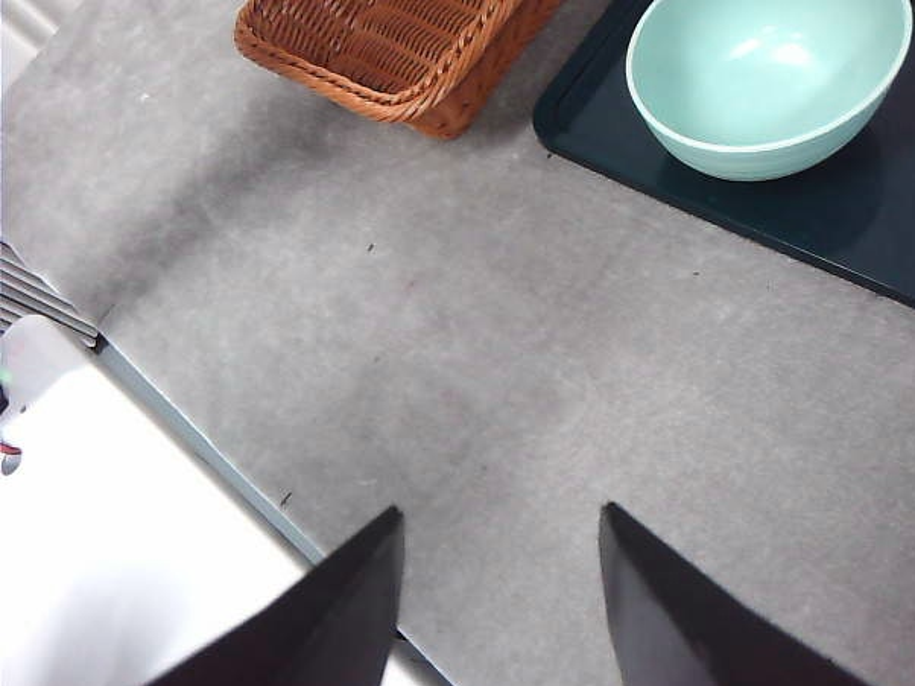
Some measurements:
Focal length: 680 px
Q1. Relative to the dark tray at (879, 216), is the gripper positioned on the left or the right in this image?
A1. Left.

Q2. Hey, the gripper's getting a bit close to the teal bowl at (751, 90) — which way should it scoot sideways to back off?
A2. Left.

Q3. in the photo, does the dark tray at (879, 216) have to go down or up to get to the teal bowl at (751, 90)?
A3. Up.

Q4. moving the gripper 40 centimetres forward: do the fingertips end up past the teal bowl at (751, 90)? Answer yes or no.
A4. Yes.

